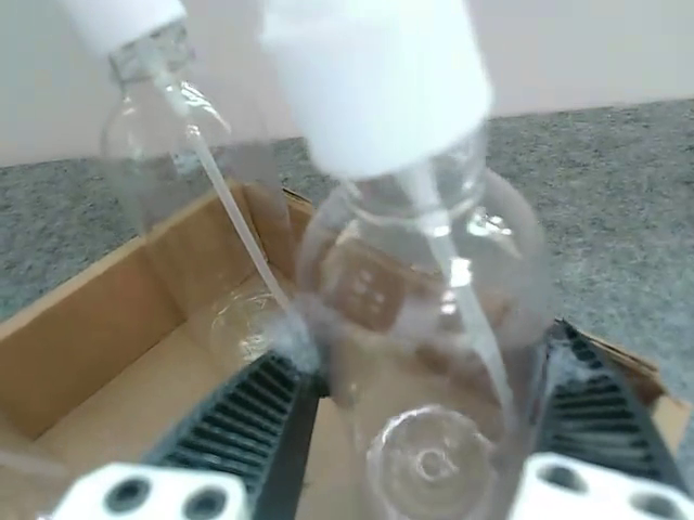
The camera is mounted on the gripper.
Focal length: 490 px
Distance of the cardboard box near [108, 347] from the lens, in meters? It's roughly 0.17m from the lens.
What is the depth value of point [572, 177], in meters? It's roughly 0.21m from the lens.
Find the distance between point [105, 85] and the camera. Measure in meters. 0.27m.
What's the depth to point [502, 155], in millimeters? Somewhere near 228mm.
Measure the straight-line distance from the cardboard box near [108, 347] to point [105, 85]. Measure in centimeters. The distance is about 17cm.
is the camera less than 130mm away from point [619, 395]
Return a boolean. True
